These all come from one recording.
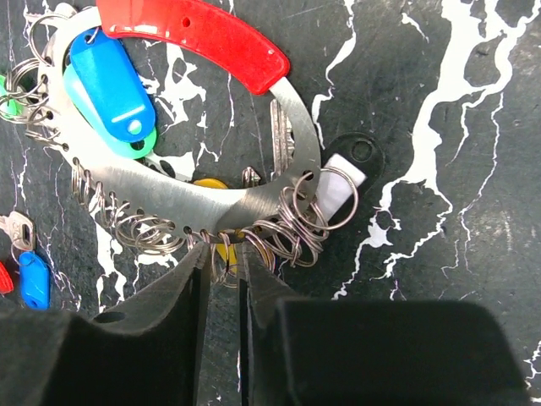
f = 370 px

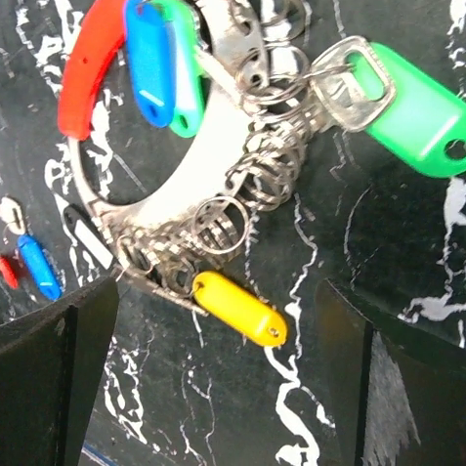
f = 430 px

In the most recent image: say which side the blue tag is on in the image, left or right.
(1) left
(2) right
1
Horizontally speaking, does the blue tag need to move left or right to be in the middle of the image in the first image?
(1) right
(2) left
1
